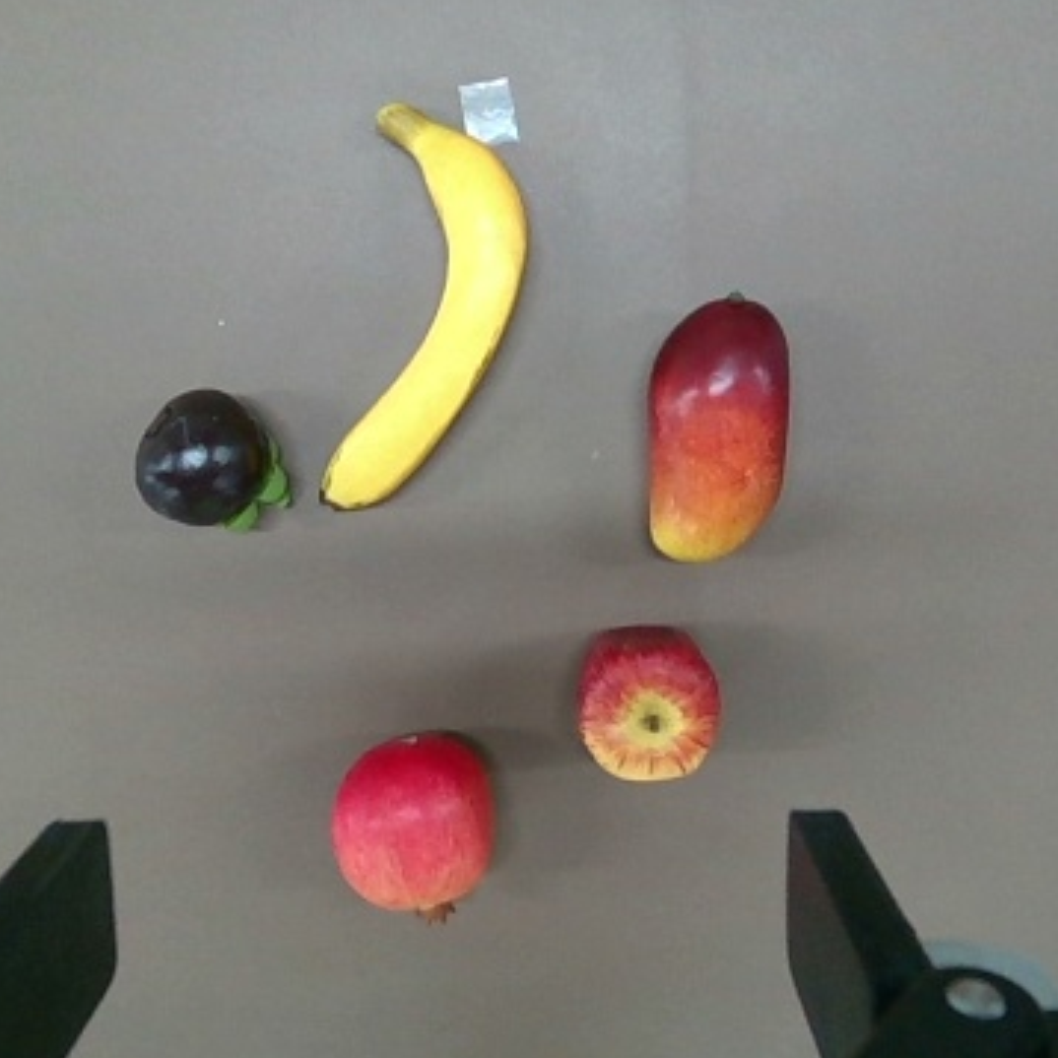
the apple near (648, 701) z-depth = 50.7cm.
the apple near (648, 701) grip opening = 6.3cm.
the banana near (483, 288) depth (from camera) = 51.7cm.
measured distance the apple near (648, 701) to the banana near (483, 288) = 19.8cm.
